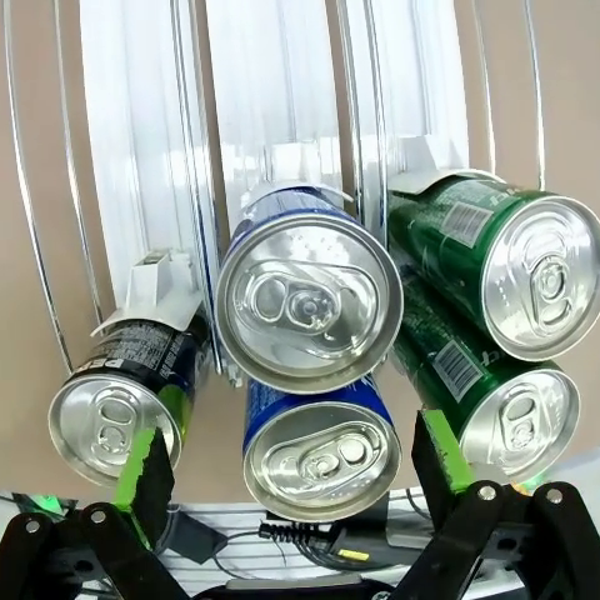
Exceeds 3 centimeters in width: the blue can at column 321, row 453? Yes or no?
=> Yes.
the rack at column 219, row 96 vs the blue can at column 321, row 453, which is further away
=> The rack.
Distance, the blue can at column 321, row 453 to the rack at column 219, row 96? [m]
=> About 0.189 meters.
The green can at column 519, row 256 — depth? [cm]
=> About 11.7 centimeters.
